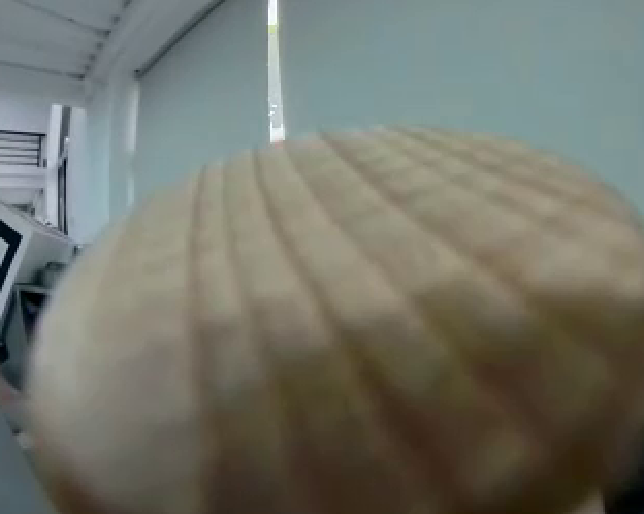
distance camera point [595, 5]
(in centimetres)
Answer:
approximately 44.6 centimetres
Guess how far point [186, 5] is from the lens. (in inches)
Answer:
approximately 63.9 inches
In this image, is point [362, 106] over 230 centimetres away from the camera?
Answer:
no
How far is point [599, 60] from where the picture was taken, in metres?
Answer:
approximately 0.485 metres
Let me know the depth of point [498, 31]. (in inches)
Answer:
approximately 25.7 inches
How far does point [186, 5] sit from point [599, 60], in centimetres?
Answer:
approximately 225.9 centimetres
